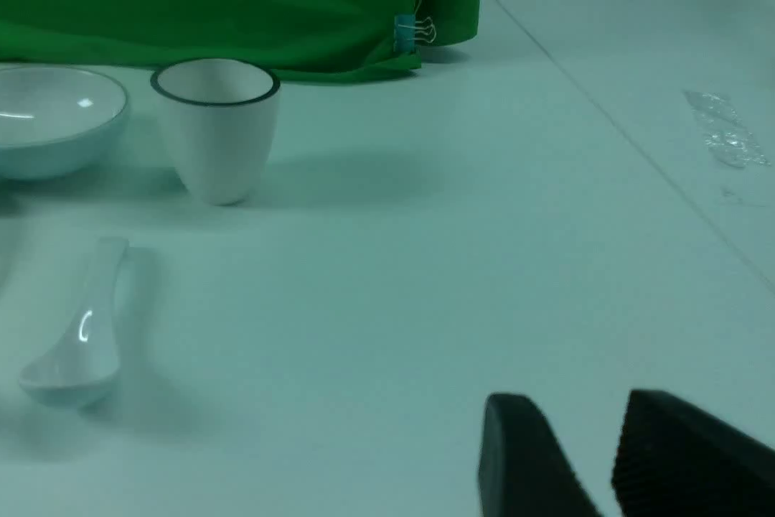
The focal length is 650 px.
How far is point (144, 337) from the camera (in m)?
0.33
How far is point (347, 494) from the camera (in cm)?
26.3
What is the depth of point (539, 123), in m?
0.58
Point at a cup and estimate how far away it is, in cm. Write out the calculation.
Pixel: (225, 156)
Edge pixels: (211, 59), (238, 201)
Size in the image = √((238 - 211)² + (201 - 59)²) = 145 px
Real size ≈ 9.4 cm
Depth = focal length · real size / size in the image = 650 · 9.4 / 145 = 42.1 cm
